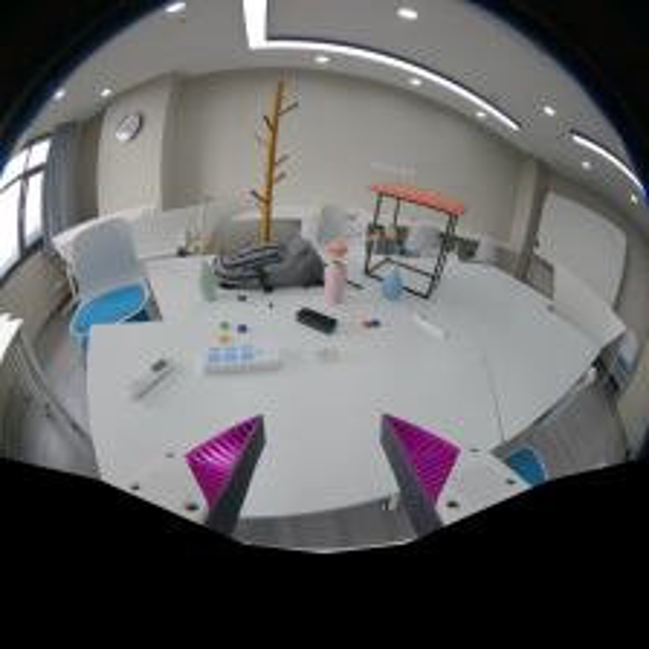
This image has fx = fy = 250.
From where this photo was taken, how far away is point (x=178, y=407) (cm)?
About 50.3 centimetres from the camera.
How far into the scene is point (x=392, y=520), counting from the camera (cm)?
Depth: 101.3 centimetres.
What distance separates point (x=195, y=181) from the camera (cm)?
Estimated at 230.7 centimetres.
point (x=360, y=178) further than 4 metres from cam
No
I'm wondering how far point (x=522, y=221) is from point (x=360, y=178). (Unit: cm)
They're about 329.1 centimetres apart.
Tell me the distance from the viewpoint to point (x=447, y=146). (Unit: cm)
257.0 centimetres from the camera.
